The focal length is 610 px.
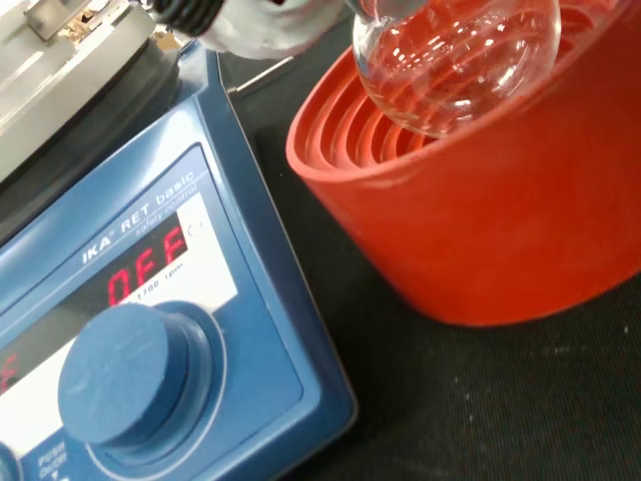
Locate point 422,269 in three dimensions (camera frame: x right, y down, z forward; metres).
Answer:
(0.022, 0.006, 0.138)

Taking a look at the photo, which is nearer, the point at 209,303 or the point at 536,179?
the point at 536,179

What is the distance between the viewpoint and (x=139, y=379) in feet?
0.417

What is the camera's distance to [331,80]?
0.183 meters

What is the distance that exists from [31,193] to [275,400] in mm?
136

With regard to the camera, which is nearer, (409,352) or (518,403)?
(518,403)

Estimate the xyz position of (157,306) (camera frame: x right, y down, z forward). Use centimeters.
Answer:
(-4.1, 1.6, 15.3)

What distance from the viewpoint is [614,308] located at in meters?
0.126

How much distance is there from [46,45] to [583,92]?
0.694 ft

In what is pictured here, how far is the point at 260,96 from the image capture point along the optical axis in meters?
0.390

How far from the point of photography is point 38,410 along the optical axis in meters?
0.158

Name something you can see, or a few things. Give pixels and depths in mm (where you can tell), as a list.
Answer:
- red ribbed stand (500, 200): 118 mm
- clear glass round-bottom flask (455, 61)

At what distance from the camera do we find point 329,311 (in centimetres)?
18.4

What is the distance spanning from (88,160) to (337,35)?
214 mm

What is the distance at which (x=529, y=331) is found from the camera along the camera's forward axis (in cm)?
13.5

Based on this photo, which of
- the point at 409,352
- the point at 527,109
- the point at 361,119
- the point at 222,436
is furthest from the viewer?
the point at 361,119

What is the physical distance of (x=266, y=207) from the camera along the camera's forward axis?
18.0 centimetres

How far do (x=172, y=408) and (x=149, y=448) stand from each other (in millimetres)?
11
